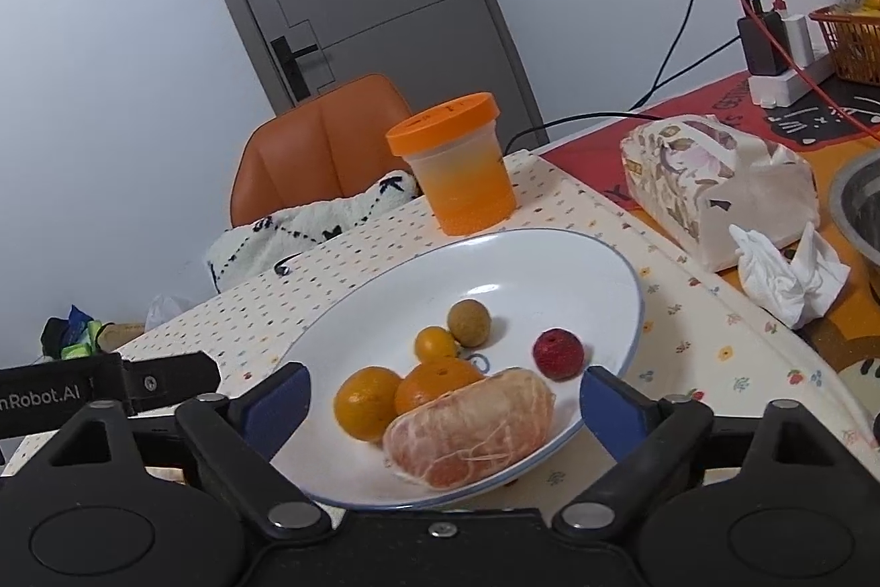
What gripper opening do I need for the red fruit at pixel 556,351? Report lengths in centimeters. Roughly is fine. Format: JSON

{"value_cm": 2}

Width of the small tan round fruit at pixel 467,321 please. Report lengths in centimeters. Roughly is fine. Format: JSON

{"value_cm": 2}

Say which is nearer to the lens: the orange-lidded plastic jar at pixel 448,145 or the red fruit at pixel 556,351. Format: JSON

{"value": "red fruit"}

